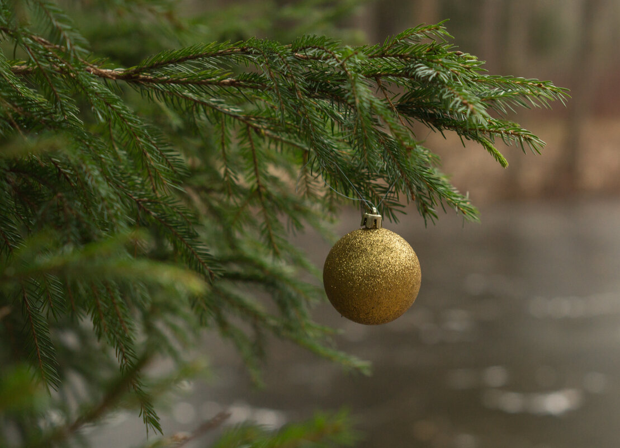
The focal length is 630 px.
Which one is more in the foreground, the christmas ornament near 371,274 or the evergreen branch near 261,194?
christmas ornament
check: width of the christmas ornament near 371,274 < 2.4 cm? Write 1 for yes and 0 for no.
0
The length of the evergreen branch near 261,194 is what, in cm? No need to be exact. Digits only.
9
